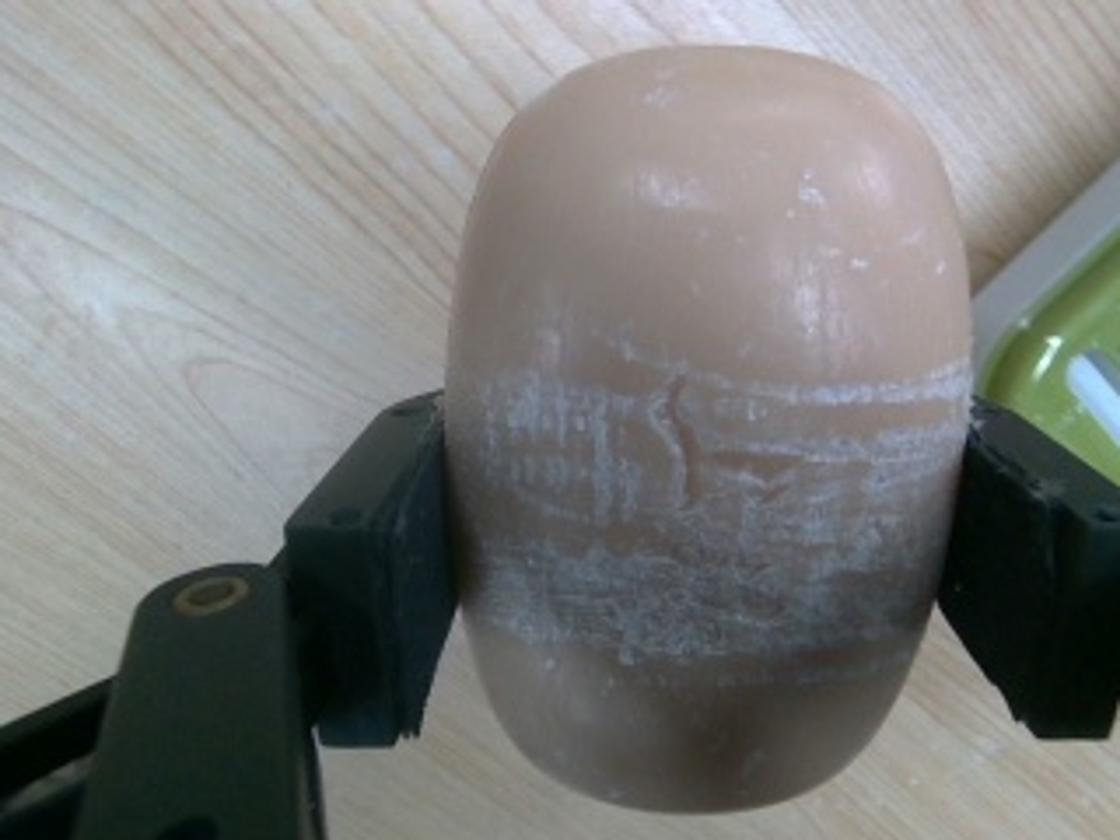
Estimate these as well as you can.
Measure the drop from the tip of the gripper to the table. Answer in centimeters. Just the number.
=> 5.2
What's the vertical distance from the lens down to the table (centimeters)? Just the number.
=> 15.6
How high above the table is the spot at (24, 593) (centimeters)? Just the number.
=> 0.0
